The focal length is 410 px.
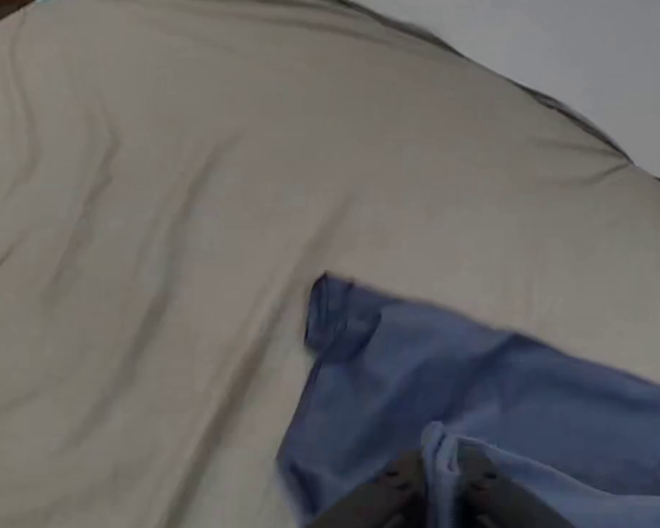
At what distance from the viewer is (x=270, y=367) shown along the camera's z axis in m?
0.31

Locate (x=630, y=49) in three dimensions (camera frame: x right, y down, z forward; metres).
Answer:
(0.656, -0.520, 0.680)

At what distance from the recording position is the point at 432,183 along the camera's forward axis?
50.9cm

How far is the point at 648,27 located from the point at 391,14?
24.05 inches

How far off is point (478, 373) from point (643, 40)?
900mm

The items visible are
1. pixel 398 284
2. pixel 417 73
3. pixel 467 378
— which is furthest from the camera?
pixel 417 73

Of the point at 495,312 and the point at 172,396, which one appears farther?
the point at 495,312

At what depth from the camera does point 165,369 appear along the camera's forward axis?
293 millimetres

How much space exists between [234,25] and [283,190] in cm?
43.9

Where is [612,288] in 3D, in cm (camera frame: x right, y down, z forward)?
(39.5, 3.3, 48.1)

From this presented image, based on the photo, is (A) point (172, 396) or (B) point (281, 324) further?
(B) point (281, 324)

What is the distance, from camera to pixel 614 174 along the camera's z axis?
734 millimetres

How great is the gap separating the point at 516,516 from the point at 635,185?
3.199 ft

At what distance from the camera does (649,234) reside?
2.028ft

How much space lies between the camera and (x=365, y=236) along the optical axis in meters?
0.42

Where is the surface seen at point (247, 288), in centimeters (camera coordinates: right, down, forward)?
(-7.1, 2.1, 35.2)

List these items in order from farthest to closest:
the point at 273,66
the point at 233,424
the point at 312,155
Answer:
1. the point at 273,66
2. the point at 312,155
3. the point at 233,424

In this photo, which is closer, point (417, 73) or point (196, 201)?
point (196, 201)

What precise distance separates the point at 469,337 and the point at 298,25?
0.68m

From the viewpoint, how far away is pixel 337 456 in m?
0.26

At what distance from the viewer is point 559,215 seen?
0.55m

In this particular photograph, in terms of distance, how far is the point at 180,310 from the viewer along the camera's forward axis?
1.067 ft

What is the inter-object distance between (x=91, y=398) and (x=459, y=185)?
48.0 centimetres
